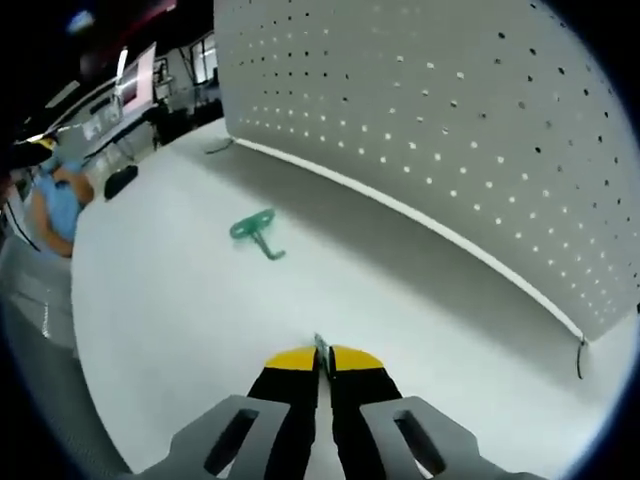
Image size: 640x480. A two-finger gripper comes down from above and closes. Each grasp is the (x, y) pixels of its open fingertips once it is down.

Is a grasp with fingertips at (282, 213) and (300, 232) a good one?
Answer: No

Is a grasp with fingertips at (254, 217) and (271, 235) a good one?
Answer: Yes

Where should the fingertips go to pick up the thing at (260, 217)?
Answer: [[229, 225], [280, 236]]

